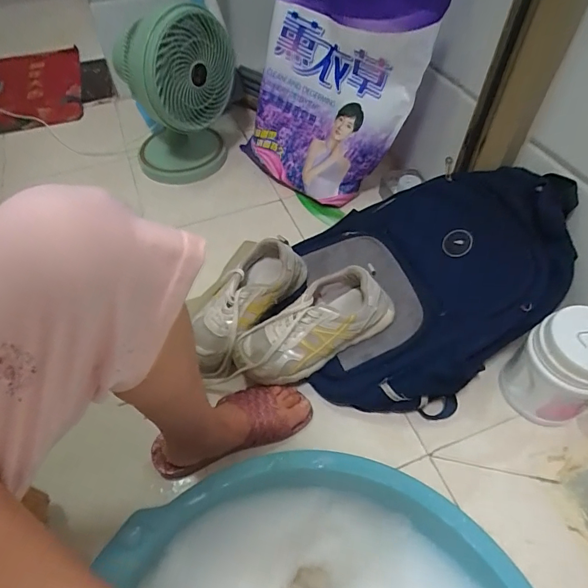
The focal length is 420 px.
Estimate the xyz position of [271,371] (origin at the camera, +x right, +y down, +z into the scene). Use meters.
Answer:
(-0.033, 0.114, 0.614)

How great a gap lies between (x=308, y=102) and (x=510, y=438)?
0.70 m

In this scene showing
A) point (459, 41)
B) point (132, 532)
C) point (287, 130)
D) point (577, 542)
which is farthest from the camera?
point (287, 130)

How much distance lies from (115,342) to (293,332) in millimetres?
346

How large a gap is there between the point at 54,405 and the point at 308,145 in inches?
29.13

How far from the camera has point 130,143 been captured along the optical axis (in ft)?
3.47

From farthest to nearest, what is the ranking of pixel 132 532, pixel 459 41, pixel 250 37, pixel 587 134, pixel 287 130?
pixel 250 37 → pixel 287 130 → pixel 459 41 → pixel 587 134 → pixel 132 532

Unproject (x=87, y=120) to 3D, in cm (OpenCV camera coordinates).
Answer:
(-56.3, -47.2, 112.5)

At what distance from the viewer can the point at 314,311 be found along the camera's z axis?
597 millimetres

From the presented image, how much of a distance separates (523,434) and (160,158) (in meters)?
0.96

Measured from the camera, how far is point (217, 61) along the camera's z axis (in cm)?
82.8

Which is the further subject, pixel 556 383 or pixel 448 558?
pixel 556 383

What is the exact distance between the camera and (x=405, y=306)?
0.65 metres

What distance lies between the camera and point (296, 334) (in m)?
0.61

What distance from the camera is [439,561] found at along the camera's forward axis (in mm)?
387

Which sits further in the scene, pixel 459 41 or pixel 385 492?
pixel 459 41

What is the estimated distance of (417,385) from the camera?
584 millimetres

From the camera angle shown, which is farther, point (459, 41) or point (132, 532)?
point (459, 41)

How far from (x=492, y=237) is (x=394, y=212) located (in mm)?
175

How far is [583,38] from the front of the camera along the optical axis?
51.3cm

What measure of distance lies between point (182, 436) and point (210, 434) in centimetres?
3.5

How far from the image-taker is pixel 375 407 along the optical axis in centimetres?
60.8

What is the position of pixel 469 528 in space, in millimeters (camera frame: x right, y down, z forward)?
(154, 205, 369)
